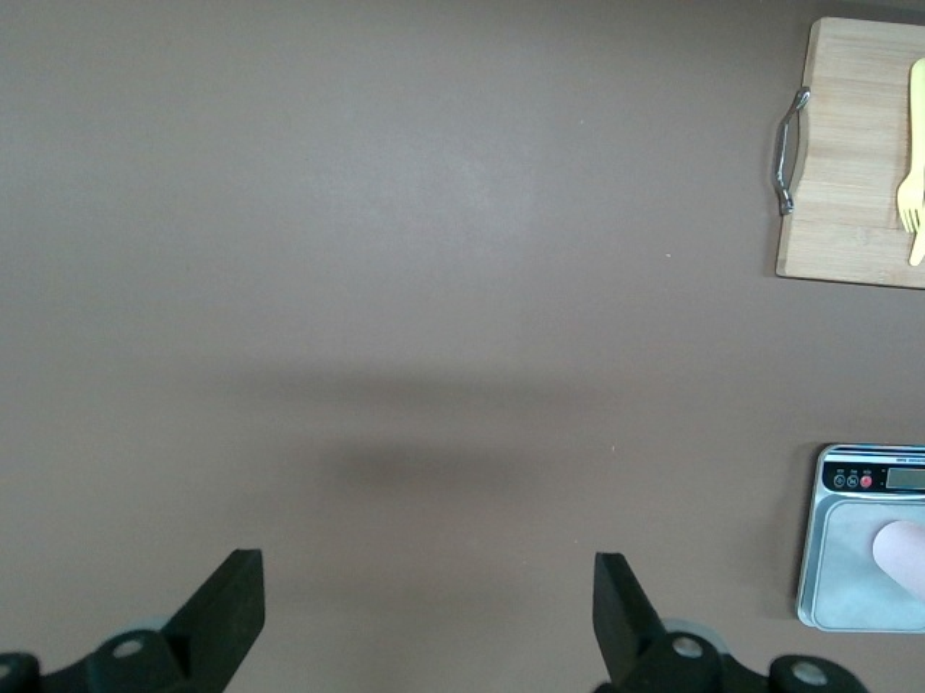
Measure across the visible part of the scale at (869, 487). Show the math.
Real size ≈ 19.8 cm
Opposite edges: (860, 445), (860, 631)
Size in the image = 631 − 445 = 186 px
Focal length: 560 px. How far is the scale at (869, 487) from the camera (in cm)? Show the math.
Depth = focal length × real size ÷ size in the image = 560 × 19.8 ÷ 186 = 59.6 cm
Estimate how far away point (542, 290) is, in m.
0.545
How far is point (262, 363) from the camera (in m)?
0.539
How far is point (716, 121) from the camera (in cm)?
53.3
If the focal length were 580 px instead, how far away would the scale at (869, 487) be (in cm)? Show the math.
Depth = focal length × real size ÷ size in the image = 580 × 19.8 ÷ 186 = 61.7 cm
